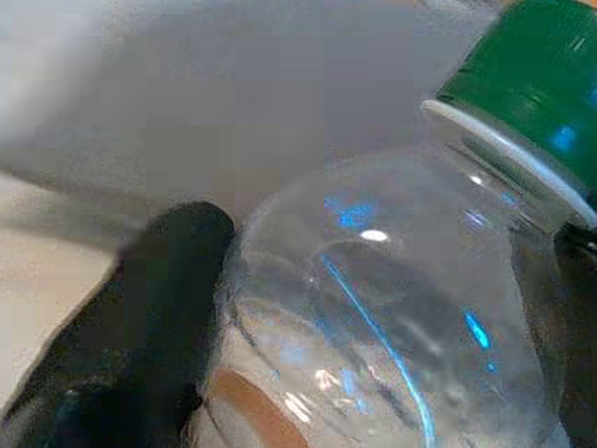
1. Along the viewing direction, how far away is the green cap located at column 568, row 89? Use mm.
approx. 71 mm
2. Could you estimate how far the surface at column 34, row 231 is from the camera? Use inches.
approx. 13.8 in
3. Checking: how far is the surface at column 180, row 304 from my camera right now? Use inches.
approx. 2.9 in
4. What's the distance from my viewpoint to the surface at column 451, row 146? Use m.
approx. 0.085 m
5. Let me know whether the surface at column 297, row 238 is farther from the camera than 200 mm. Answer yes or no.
no
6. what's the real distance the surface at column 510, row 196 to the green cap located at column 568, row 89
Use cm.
approx. 1.8 cm
